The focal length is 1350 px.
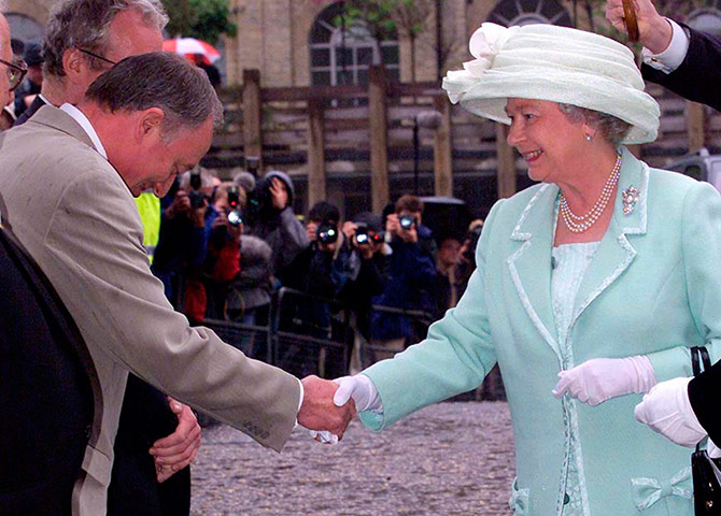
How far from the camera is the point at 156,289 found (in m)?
3.49

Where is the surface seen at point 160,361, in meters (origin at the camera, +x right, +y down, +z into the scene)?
(-0.51, 0.27, 3.48)

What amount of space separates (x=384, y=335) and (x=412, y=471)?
12.3 feet

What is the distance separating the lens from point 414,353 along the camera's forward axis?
420 cm

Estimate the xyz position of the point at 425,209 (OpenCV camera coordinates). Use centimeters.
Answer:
(82, -62, 1708)

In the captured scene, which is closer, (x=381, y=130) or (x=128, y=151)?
(x=128, y=151)

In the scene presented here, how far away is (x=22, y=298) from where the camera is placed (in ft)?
10.0

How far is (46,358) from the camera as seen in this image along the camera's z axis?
308cm

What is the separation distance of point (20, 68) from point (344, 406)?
5.11 feet

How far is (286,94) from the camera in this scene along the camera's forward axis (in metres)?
25.2

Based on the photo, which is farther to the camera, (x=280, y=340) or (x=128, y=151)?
(x=280, y=340)

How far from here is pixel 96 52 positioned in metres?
4.60

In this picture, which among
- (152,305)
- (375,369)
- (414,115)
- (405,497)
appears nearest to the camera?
(152,305)

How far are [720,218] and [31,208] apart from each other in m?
1.88

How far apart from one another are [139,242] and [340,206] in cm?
2409

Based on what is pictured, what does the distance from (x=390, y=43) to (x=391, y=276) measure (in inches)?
888

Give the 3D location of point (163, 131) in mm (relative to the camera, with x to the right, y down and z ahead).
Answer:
(-551, -353, 3781)

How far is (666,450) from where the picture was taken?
3.71m

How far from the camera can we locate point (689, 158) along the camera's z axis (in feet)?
49.9

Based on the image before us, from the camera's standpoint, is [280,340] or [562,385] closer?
[562,385]

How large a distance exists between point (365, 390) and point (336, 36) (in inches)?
1230

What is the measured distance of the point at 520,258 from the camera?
400 centimetres

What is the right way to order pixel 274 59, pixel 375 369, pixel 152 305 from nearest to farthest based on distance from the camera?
pixel 152 305 < pixel 375 369 < pixel 274 59
